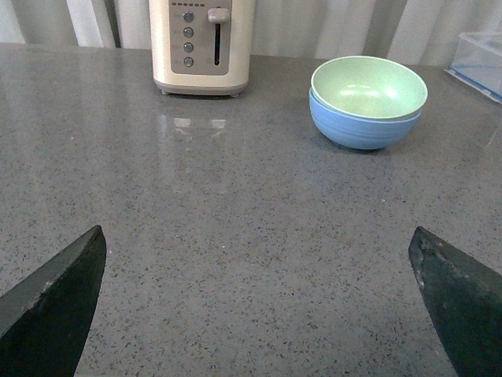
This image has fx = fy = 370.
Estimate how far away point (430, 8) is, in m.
0.71
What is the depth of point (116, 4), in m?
0.75
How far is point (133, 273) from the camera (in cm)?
28.2
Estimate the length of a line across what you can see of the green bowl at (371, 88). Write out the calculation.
True span ~ 13.2 cm
Edge pixels: (312, 78), (426, 97)
Apparent span = sqrt((426 - 312)**2 + (97 - 78)**2) = 116 px
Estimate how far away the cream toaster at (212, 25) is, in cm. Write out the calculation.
True span ~ 14.2 cm
Edge pixels: (150, 24), (251, 26)
Apparent span = sqrt((251 - 150)**2 + (26 - 24)**2) = 101 px
Distance from the camera = focal length * true span / apparent span = 370 * 14.2 / 101 = 52.0 cm
